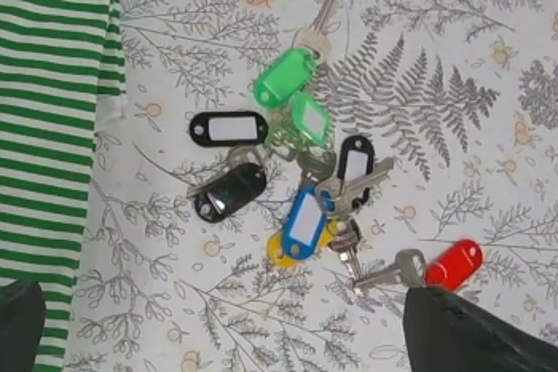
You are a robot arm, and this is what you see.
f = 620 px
Prompt: If the keys at (308,224) were moved slightly rightward in the frame, would it get farther from the red tag at (453,264) in the image?
Response: no

Prompt: Would it be false to say the keys at (308,224) is to the right of the red tag at (453,264) from the camera's view?
Response: yes

